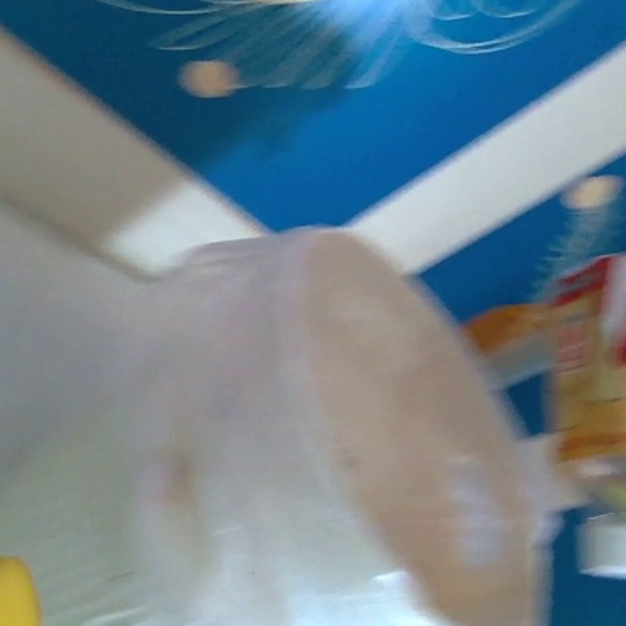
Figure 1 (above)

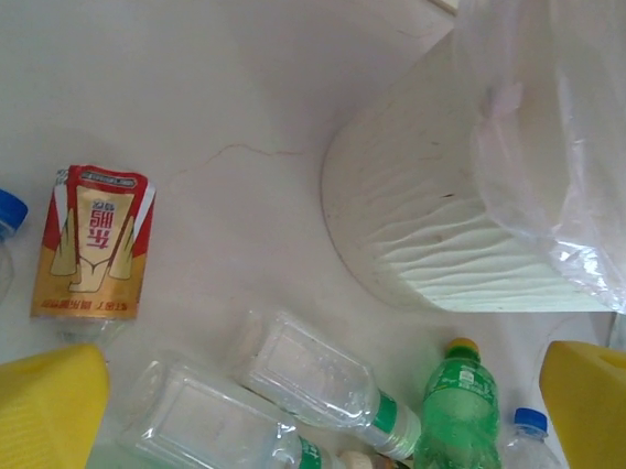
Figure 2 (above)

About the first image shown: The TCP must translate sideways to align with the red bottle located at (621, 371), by 4.4in right.
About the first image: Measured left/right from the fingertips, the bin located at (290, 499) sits 0.8in left.
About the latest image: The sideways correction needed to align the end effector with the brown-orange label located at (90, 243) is 5.2in left.
